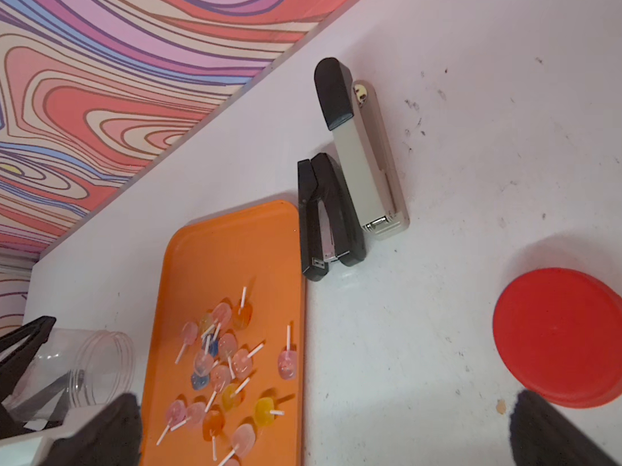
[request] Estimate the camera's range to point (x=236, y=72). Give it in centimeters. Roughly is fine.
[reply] 52 centimeters
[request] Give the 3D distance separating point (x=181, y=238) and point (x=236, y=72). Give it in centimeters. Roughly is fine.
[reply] 22 centimeters
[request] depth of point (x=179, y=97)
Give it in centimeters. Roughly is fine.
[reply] 55 centimeters
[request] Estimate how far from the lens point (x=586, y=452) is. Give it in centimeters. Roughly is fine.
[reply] 7 centimeters
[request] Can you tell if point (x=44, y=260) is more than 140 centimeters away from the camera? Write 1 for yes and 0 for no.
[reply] 0
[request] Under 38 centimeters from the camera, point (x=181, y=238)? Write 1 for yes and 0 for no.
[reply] 0
